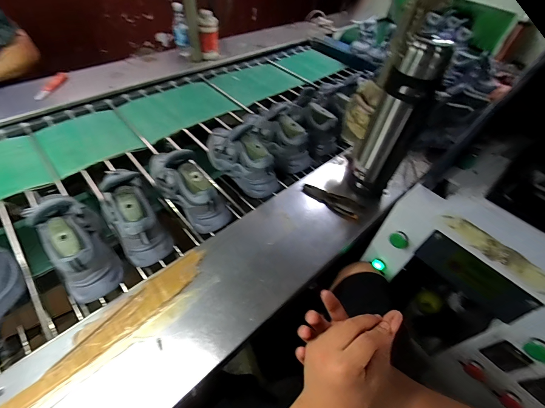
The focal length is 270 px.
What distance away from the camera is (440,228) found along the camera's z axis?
1.809ft

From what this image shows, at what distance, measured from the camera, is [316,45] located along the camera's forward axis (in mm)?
1607

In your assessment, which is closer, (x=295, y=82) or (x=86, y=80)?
(x=86, y=80)

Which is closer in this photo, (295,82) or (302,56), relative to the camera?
(295,82)

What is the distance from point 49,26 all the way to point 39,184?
6.254 feet

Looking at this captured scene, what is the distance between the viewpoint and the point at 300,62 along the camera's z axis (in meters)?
1.57

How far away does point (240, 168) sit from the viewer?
78.8 centimetres

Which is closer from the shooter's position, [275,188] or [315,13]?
[275,188]

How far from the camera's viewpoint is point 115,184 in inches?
23.30

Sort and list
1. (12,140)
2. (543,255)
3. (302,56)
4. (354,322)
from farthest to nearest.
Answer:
(302,56), (12,140), (543,255), (354,322)

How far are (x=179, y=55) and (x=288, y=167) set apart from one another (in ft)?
3.00

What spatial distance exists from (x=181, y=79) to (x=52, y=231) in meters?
0.94

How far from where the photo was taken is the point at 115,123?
0.97 metres

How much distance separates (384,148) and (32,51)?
1499mm

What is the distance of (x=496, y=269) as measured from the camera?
1.690 ft

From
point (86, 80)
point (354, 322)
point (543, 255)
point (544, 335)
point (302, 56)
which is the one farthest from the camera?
point (302, 56)

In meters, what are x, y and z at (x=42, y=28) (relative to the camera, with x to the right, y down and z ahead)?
(-1.626, -1.245, 1.930)

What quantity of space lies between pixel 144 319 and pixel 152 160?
43.7 cm

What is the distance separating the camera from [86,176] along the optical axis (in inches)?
32.08

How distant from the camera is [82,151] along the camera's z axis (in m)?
0.87

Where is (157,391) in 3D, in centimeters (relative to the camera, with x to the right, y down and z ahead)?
(-19.8, 32.4, 46.6)

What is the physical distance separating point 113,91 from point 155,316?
3.076ft

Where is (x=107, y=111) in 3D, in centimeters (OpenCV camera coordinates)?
(-62.1, -34.8, 102.2)
